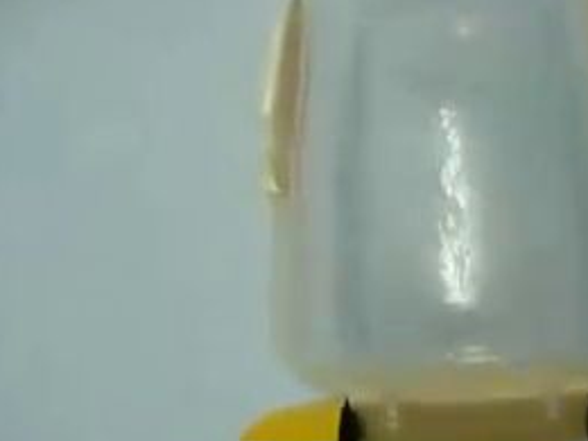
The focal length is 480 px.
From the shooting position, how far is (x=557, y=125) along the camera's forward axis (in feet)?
0.57

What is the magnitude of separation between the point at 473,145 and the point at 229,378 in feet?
0.49

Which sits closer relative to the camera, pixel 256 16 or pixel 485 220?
pixel 485 220

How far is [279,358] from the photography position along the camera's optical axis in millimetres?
205

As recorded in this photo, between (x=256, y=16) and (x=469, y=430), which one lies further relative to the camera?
(x=256, y=16)

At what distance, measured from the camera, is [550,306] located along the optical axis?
16.1cm

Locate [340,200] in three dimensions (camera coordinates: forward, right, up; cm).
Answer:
(20.3, 2.0, 0.9)

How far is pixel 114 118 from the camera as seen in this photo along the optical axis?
27.8 cm

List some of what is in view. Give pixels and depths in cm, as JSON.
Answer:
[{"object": "white table", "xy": [73, 195], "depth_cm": 27.6}]

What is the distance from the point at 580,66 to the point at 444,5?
7.3 cm

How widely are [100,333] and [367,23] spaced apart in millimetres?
214

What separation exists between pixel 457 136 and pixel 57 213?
0.787 feet

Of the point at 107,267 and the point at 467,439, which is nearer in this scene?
the point at 467,439

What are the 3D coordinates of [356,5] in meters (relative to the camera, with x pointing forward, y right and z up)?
(0.229, 0.027, 0.109)

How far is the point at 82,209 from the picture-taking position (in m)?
0.27

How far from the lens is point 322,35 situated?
0.761 ft

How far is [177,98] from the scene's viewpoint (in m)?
0.26

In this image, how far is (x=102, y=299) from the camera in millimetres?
248
